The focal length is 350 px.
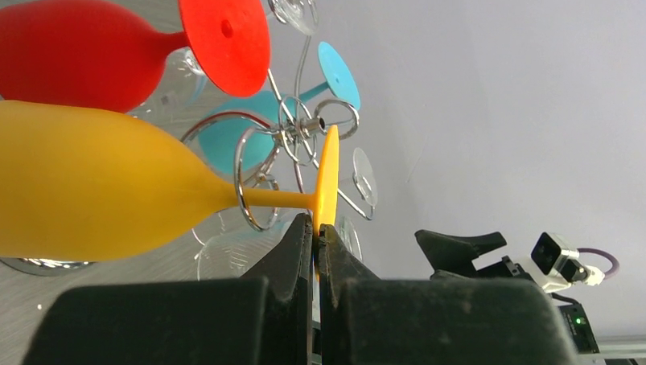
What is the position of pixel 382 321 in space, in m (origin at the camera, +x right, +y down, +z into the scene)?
(0.005, 0.013, 0.032)

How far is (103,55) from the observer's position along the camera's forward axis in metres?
0.22

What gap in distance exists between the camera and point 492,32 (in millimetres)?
662

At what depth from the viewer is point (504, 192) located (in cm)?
71.8

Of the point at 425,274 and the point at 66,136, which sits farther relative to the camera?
the point at 425,274

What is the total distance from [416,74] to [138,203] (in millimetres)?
684

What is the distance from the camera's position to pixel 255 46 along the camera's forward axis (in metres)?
0.21

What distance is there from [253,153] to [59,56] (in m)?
0.19

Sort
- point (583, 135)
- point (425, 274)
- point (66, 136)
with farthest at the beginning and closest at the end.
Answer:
point (425, 274), point (583, 135), point (66, 136)

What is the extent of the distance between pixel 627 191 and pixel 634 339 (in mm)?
314

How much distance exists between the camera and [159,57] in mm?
222

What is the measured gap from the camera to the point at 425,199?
77.2 cm

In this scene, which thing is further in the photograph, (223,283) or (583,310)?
(583,310)

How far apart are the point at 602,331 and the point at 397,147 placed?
580 mm

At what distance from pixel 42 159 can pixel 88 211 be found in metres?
0.02

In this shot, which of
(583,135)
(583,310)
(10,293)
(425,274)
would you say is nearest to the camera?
(10,293)

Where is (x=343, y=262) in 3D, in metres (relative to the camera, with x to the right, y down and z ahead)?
(0.006, 0.022, 0.095)

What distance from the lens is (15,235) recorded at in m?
0.13

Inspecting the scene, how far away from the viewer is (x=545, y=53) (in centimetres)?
64.3

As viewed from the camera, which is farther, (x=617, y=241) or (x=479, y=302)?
(x=617, y=241)

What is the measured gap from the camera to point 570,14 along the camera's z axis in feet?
2.03

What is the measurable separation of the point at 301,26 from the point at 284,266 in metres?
0.24

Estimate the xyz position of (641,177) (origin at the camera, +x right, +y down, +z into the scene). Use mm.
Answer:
(595, -10, 638)
